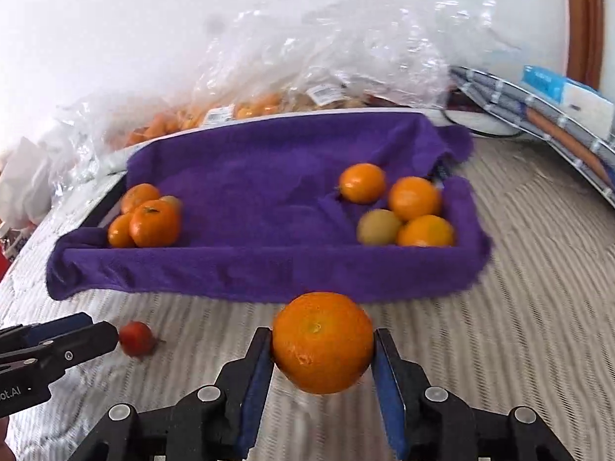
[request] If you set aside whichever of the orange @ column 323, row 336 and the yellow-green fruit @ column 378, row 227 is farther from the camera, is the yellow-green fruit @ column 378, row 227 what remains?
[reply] no
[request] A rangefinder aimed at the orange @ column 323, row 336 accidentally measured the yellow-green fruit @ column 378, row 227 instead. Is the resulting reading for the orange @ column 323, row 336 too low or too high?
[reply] too high
